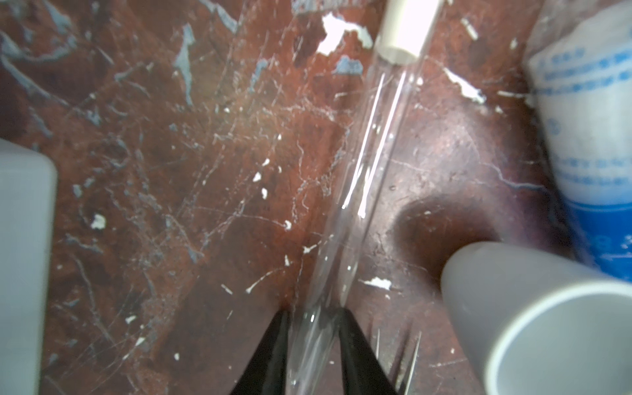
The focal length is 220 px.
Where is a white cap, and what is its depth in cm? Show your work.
Location: (409, 15)
Endpoints: (383, 20), (430, 35)
Size in the image = √((430 - 383)² + (35 - 20)²) = 49 px
True size ≈ 1.5 cm
Depth = focal length · true size / size in the image = 220 · 1.5 / 49 = 6.7 cm
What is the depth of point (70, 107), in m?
0.075
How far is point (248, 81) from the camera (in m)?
0.074
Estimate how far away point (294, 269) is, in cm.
9.1
